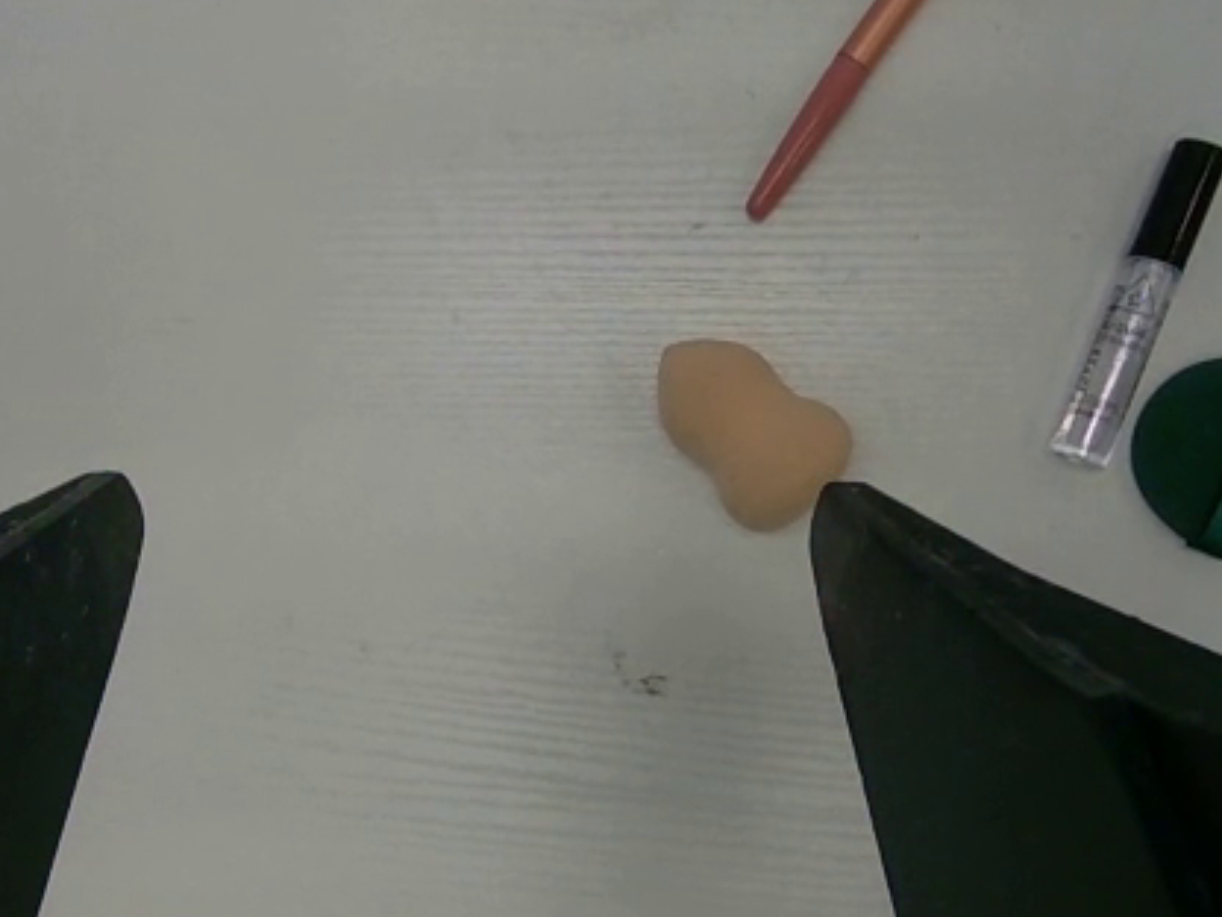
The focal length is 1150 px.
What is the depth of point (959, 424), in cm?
31.1
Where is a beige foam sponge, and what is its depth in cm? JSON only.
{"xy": [768, 445], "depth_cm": 29.0}
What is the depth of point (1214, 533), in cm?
29.1
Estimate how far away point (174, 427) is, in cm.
35.2
